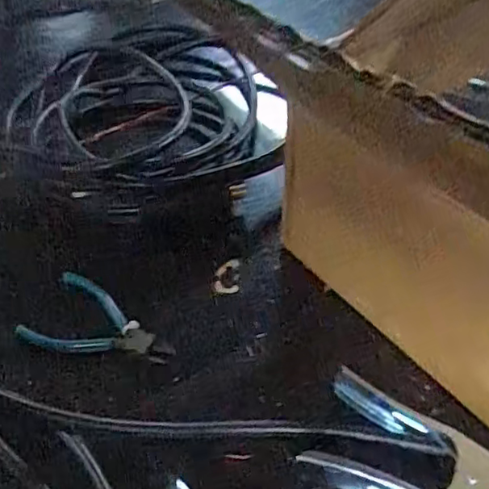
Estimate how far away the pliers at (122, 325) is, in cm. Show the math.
Edge pixels: (62, 273), (165, 363)
True span across the line of sight ≈ 10.6 cm
Span in pixels = √((165 − 62)² + (363 − 273)²) = 137 px
Focal length ≈ 590 px
Depth = focal length × true span / span in pixels = 590 × 10.6 / 137 = 45.6 cm
